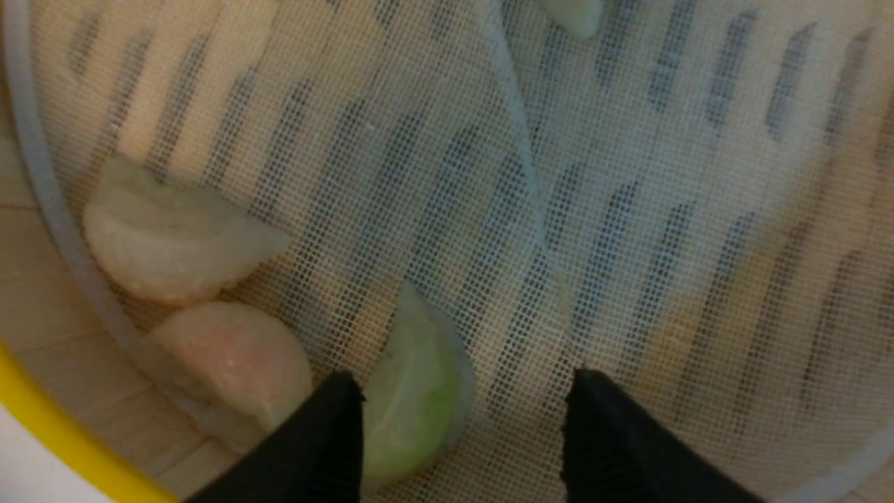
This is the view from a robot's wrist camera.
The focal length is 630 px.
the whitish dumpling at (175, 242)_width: 28 millimeters
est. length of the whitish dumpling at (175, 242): 39 millimeters
